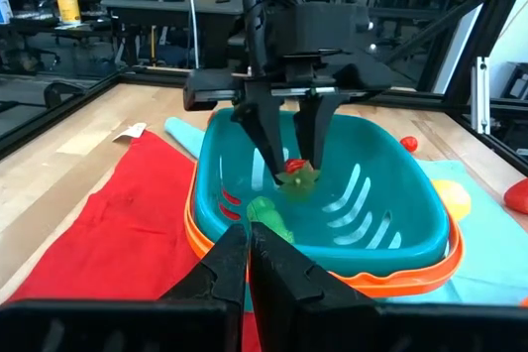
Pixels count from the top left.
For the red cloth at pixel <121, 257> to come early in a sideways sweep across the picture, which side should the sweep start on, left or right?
Left.

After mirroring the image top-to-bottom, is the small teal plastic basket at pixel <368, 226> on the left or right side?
Right.

